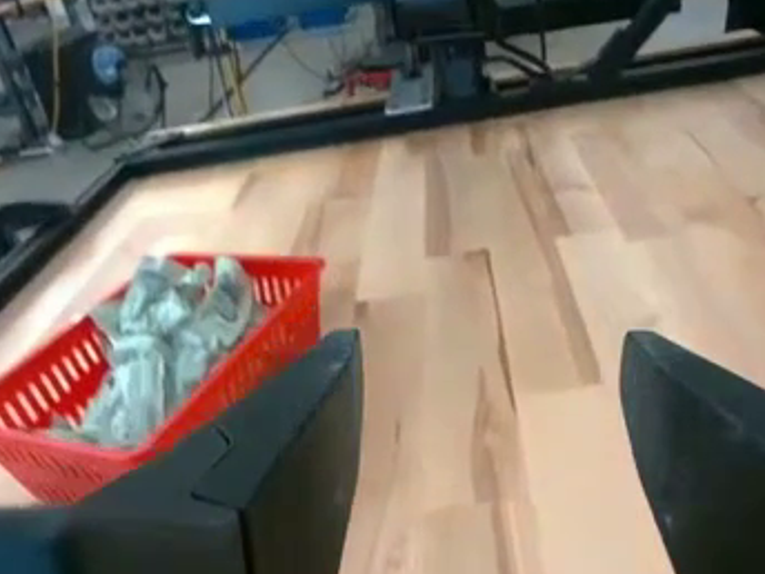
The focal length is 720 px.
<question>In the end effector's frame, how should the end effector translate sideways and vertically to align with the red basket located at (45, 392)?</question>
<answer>It's 184 mm left and 121 mm down.</answer>
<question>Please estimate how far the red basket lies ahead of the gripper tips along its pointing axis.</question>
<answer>Approx. 182 mm.</answer>
